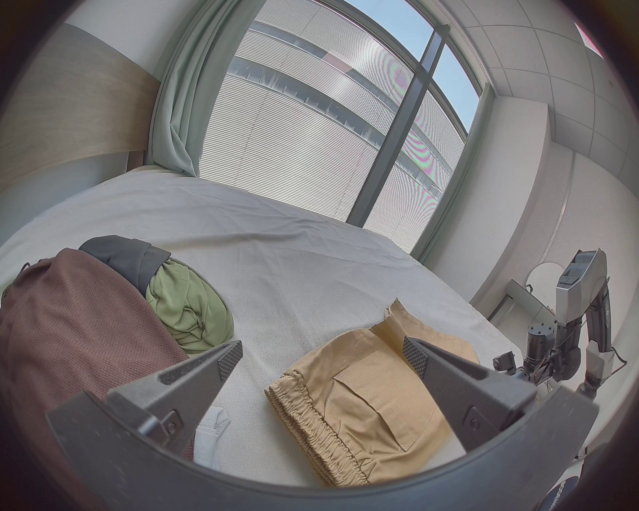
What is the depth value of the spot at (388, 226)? 1.66 metres
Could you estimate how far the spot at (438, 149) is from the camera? 1.42 metres
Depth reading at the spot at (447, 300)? 0.70 metres
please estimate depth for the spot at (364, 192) 1.44 metres
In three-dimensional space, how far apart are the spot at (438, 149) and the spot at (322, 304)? 2.05 metres
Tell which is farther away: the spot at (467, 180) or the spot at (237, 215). the spot at (467, 180)
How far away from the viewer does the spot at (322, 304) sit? 0.34 metres
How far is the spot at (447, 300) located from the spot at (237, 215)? 0.98 metres
